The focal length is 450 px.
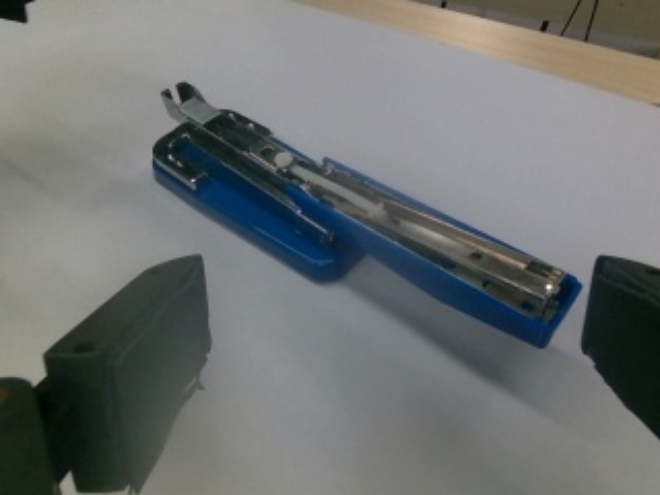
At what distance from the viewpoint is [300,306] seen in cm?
18.5

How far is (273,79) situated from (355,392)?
0.753ft

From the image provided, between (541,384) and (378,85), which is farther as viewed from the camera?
(378,85)

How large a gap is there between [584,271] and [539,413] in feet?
0.22

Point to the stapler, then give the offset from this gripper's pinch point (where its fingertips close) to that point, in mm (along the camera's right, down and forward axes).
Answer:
(351, 221), offset (-7, -16, 59)

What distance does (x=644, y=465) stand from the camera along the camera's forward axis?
132 mm

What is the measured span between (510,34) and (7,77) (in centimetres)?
40.1

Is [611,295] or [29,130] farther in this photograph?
[29,130]

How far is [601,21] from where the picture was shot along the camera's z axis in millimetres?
1163

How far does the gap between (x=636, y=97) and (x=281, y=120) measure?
240 millimetres

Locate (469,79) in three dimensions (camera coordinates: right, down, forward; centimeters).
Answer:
(9.0, -10.9, 28.5)

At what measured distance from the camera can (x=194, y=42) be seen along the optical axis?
1.186 ft

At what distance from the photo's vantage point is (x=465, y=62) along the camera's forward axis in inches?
11.79

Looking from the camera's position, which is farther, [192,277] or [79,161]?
[79,161]

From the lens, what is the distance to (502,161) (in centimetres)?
23.1

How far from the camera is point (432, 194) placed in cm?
21.9

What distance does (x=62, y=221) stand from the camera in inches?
9.22

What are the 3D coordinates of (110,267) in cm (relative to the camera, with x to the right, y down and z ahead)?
(-10.0, 0.9, 21.0)
